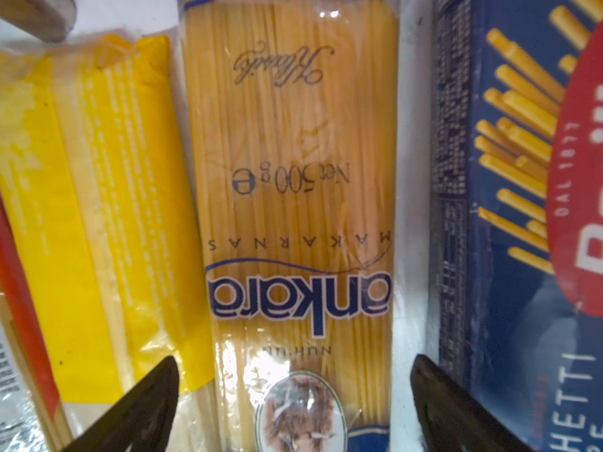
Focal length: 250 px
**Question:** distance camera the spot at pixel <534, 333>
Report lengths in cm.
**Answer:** The depth is 8.7 cm.

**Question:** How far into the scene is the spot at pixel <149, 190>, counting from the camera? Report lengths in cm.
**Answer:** Roughly 10.2 cm.

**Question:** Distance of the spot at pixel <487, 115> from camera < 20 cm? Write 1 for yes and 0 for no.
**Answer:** 1

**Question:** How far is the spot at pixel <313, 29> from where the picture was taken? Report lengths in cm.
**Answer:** The camera is 8.8 cm from the spot at pixel <313, 29>.

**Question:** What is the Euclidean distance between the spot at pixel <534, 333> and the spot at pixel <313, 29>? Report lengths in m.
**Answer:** Somewhere around 0.121 m.

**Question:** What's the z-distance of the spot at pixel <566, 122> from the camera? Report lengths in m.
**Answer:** 0.075 m.

